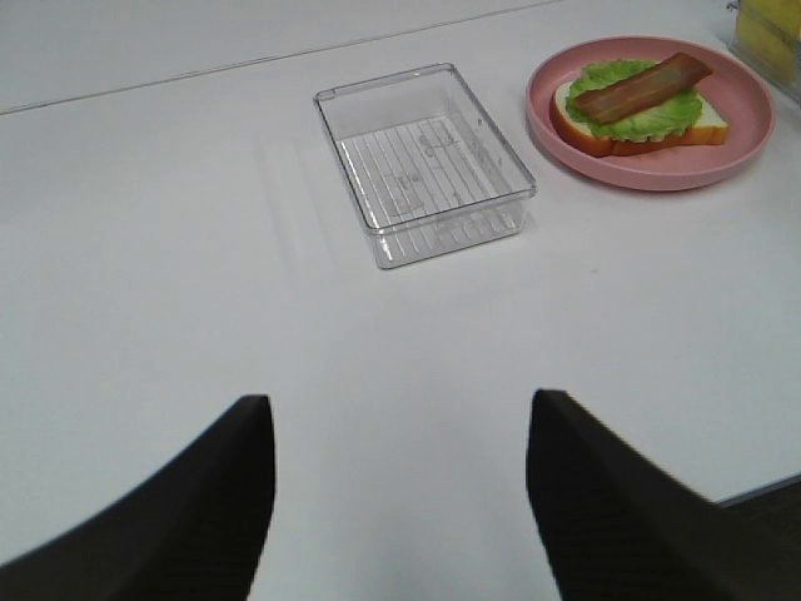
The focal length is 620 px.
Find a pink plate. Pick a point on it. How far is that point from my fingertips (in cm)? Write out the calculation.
Where the fingertips would meet: at (397, 435), depth ≈ 12.1 cm
Pink plate: at (732, 88), depth ≈ 57.3 cm
Ahead = object depth - fingertip depth = 57.3 - 12.1 = 45.2 cm
Right of the fingertips ≈ 30.7 cm
Down from the fingertips ≈ -20.1 cm
Distance = √(ahead² + right² + down²) = √(45.2² + 30.7² + (-20.1)²) = 58.2 cm
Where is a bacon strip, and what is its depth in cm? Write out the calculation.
Location: (638, 93)
Edges: (586, 113), (704, 63)
Size in pixels = √((704 - 586)² + (113 - 63)²) = 128 px
Real size ≈ 12.2 cm
Distance = focal length · real size / size in pixels = 620 · 12.2 / 128 = 59.1 cm
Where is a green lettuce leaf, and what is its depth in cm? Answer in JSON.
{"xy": [677, 113], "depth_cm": 53.9}
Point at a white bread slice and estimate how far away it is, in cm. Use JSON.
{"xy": [710, 130], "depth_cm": 53.5}
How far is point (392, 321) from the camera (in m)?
0.44
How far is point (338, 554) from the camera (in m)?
0.34
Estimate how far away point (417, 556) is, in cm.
33.6
